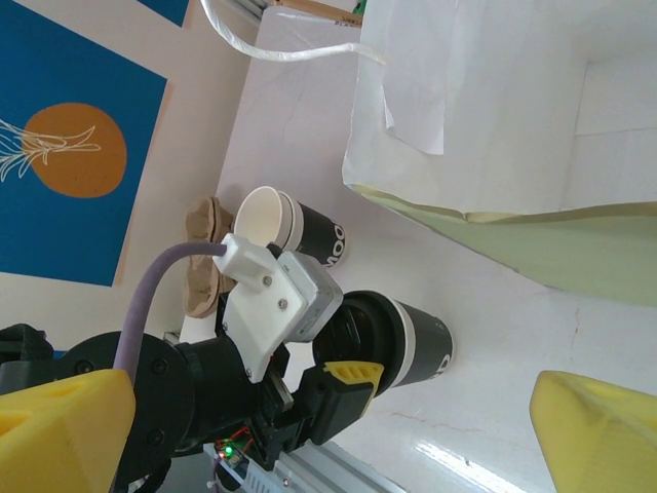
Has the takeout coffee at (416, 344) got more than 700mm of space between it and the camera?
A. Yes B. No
B. No
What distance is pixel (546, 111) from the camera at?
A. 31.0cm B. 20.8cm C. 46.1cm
A. 31.0cm
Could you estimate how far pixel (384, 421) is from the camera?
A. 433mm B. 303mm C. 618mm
A. 433mm
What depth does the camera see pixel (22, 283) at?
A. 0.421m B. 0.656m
B. 0.656m
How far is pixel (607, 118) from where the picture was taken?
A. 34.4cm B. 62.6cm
A. 34.4cm
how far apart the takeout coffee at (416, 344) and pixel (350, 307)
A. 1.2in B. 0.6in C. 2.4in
C. 2.4in
